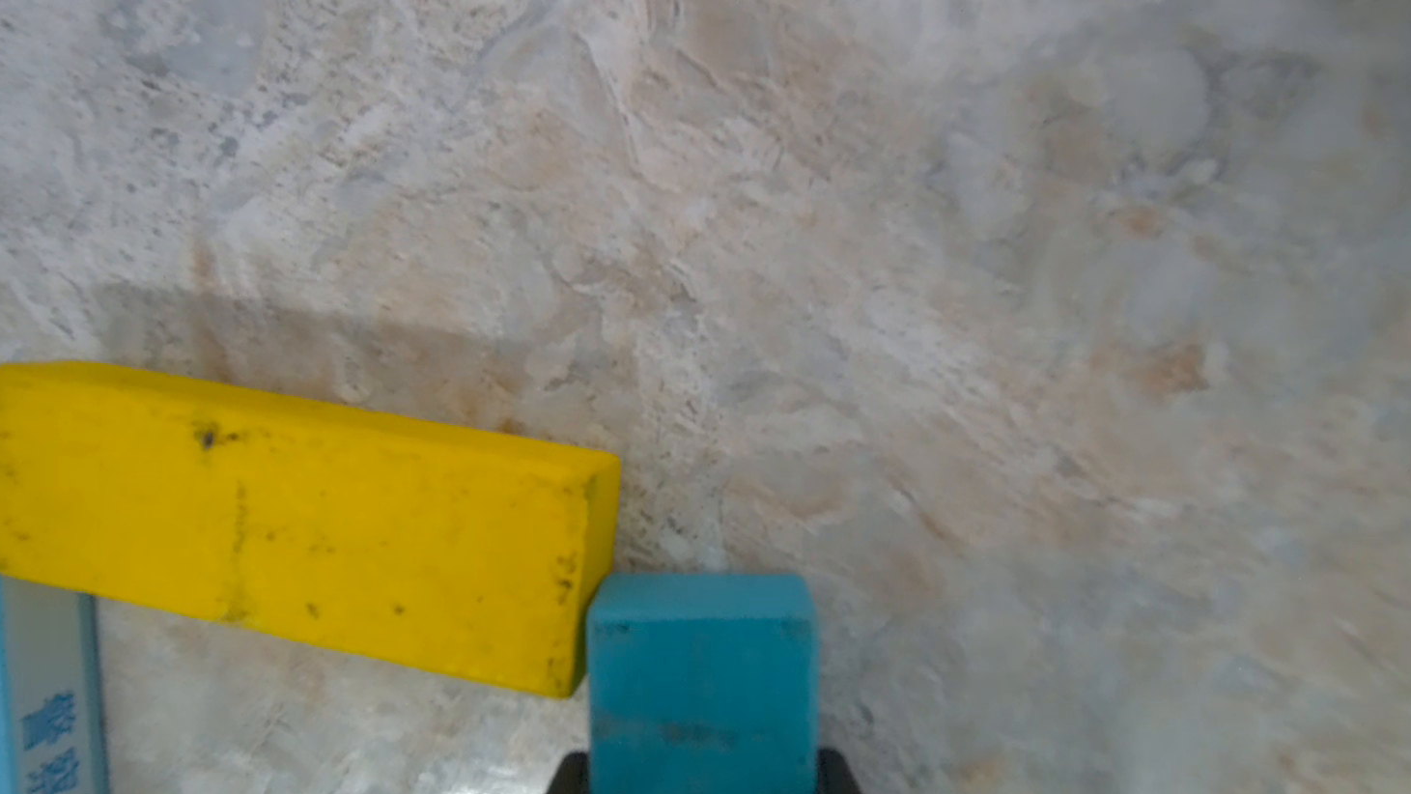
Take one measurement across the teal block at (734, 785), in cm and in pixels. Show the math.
True size ~ 2.8 cm
Opposite edges: (590, 785), (816, 785)
Size in pixels = 816 - 590 = 226 px
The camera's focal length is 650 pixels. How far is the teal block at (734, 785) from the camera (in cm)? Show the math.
Distance from the camera = focal length * true size / size in pixels = 650 * 2.8 / 226 = 8.1 cm
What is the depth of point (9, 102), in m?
0.104
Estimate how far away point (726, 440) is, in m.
0.095
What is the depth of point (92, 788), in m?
0.114
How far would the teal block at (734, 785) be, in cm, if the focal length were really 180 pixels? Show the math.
Distance from the camera = focal length * true size / size in pixels = 180 * 2.8 / 226 = 2.2 cm
